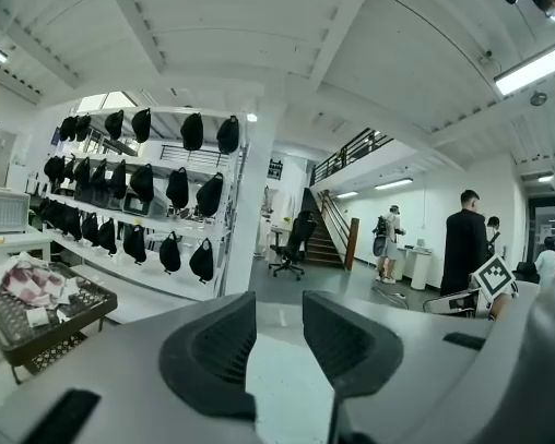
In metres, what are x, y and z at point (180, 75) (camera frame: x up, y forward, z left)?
(1.654, 1.313, 1.104)

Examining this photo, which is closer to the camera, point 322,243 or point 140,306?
point 140,306

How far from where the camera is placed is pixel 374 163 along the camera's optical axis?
10.779ft

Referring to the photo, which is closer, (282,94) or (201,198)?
(201,198)

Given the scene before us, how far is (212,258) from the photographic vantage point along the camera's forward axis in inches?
37.90

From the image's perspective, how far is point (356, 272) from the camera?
3.520 meters

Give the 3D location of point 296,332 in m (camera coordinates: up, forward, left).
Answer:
(-1.200, 1.607, -0.206)

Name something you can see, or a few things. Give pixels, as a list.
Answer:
- cloth [21,280]

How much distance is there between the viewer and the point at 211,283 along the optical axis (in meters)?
1.005

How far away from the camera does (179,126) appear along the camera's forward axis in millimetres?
1178

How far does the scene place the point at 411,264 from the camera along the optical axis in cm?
312.1

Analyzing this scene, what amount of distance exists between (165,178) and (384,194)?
207.60 inches

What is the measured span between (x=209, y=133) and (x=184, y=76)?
94.6 centimetres

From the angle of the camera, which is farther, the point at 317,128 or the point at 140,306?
the point at 317,128

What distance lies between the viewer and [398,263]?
315.0 cm

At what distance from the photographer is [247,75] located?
140.8 centimetres

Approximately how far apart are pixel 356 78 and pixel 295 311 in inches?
105.29

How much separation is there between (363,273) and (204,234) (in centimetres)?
363.7
